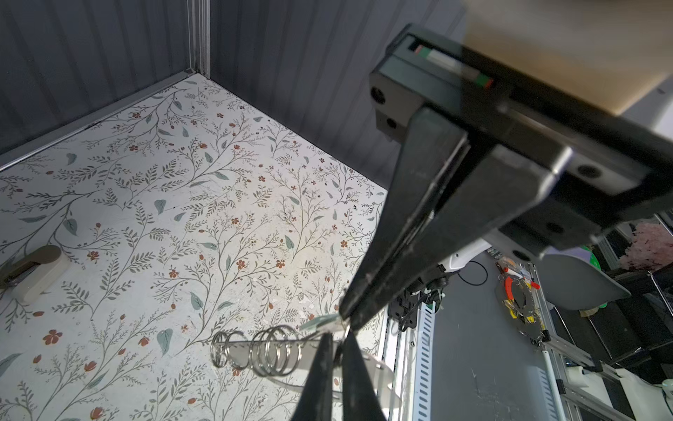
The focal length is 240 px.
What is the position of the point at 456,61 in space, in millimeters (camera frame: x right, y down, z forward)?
(44, -51, 86)

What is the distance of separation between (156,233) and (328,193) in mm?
382

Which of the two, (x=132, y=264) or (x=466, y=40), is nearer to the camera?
(x=466, y=40)

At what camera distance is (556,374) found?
2.088ft

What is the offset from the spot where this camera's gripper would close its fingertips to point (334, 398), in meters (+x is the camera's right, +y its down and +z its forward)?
(-0.002, 0.228, 0.282)

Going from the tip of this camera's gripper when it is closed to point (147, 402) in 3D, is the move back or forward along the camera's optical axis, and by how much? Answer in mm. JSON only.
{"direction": "forward", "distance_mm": 217}

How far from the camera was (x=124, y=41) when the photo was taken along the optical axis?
1.629 feet

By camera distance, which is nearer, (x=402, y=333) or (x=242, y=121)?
(x=402, y=333)

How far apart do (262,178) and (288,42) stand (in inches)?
13.19

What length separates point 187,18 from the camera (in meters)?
0.611

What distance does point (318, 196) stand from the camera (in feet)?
2.045

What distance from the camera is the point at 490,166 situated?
0.073 meters

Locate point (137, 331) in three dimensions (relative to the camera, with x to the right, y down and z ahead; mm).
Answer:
(-291, 164, 344)

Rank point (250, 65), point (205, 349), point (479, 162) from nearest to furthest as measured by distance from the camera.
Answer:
point (479, 162), point (205, 349), point (250, 65)

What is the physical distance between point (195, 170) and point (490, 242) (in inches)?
22.10

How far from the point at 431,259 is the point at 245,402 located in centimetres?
40.7

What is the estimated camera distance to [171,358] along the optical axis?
344mm

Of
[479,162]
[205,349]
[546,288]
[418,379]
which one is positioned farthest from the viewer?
[546,288]

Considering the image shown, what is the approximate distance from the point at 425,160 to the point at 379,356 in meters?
0.485

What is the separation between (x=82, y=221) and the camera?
0.384m

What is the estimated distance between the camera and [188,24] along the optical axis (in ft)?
2.043

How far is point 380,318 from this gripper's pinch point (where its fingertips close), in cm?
46.1

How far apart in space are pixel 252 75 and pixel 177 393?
715 mm

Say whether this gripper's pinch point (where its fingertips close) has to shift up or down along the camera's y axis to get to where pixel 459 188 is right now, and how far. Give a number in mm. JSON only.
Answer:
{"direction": "up", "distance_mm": 58}

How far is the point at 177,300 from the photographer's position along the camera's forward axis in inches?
15.07

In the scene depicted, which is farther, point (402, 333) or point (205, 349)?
point (402, 333)

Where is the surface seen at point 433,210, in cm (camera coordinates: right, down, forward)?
(3.5, 0.0, 8.6)
